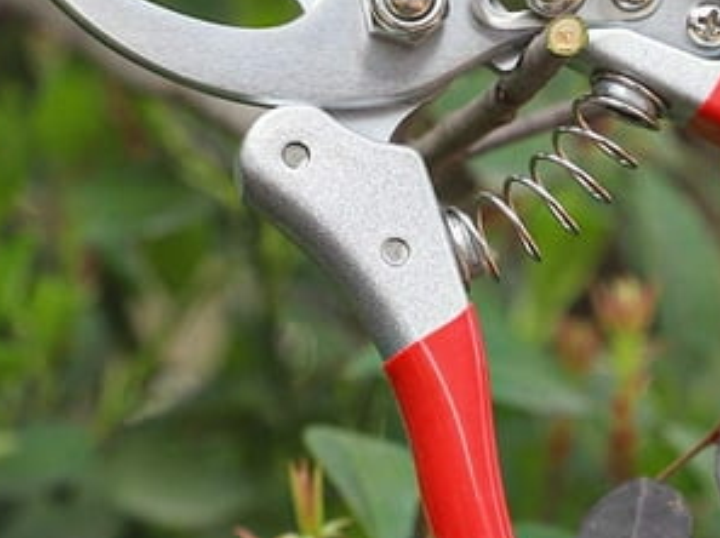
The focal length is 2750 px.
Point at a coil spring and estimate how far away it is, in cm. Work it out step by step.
Location: (561, 163)
Edges: (459, 262), (648, 88)
Size in pixels = √((648 − 459)² + (262 − 88)²) = 257 px
Actual size ≈ 3.9 cm
Depth = focal length × actual size ÷ size in pixels = 2750 × 3.9 ÷ 257 = 41.7 cm
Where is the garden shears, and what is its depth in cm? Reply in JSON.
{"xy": [427, 250], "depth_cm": 41.3}
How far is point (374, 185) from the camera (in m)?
0.415
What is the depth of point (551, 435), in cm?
59.3
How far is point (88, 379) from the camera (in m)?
0.655
